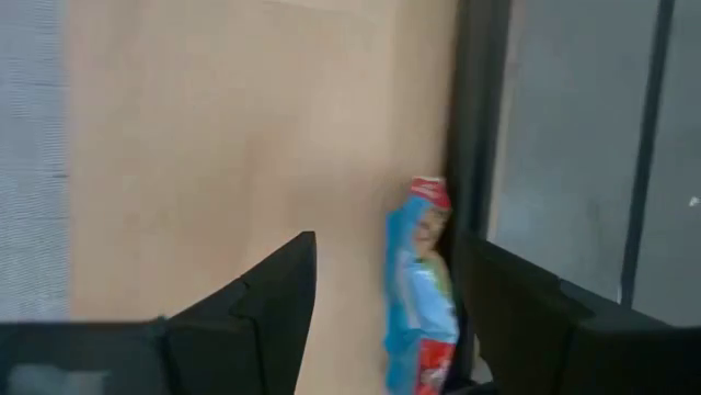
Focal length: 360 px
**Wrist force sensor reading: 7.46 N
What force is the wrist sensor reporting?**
7.46 N

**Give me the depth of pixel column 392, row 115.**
171 mm

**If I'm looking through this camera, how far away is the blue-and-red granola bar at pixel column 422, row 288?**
153 mm

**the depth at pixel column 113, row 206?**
147 mm

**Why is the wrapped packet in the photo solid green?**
It isn't solid green; the packet is mostly light blue with red at its ends.

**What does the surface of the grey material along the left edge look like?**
It has a fine, woven-looking texture with thin horizontal lines.

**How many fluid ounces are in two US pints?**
32 fluid ounces

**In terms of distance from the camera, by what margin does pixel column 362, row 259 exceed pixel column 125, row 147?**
31 mm

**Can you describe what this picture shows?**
Two dark gripper fingers are over a pale tan surface, with a shiny wrapped packet next to a black edge and grey panels on the right.

